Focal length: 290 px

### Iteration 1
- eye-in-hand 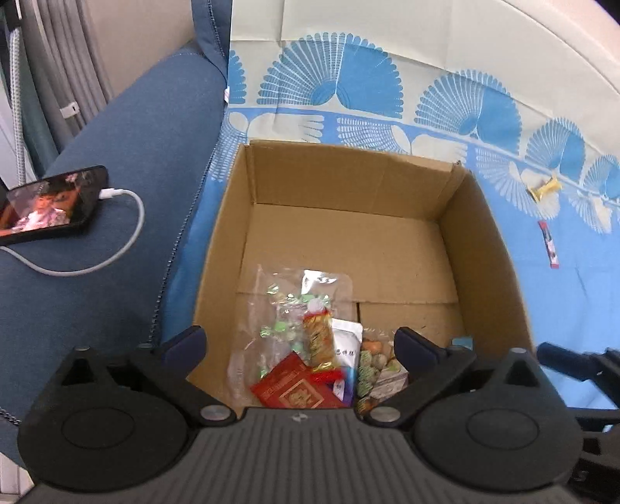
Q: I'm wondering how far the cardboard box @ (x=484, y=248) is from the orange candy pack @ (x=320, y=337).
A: 208 mm
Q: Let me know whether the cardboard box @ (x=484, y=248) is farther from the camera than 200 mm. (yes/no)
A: yes
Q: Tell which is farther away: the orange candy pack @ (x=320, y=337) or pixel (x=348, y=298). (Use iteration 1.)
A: pixel (x=348, y=298)

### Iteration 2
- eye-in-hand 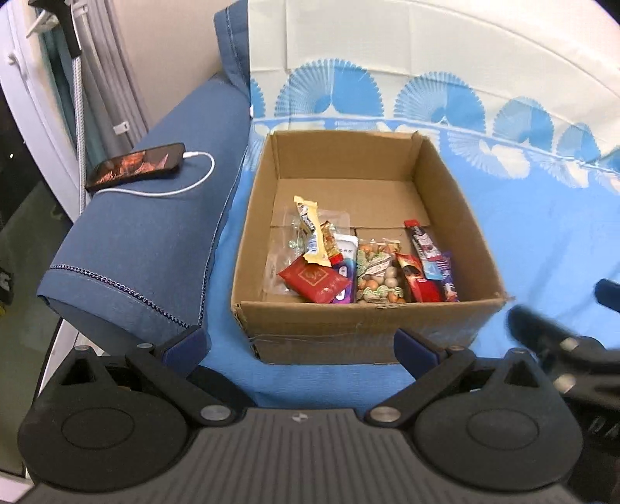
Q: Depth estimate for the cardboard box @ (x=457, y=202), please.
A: 358 mm
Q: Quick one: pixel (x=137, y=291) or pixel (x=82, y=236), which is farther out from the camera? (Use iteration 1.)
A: pixel (x=137, y=291)
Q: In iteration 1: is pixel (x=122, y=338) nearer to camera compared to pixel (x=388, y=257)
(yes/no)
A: yes
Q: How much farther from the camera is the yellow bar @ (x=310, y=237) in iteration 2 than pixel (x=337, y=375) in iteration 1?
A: 140 mm
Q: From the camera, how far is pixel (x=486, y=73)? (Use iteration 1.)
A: 400 mm
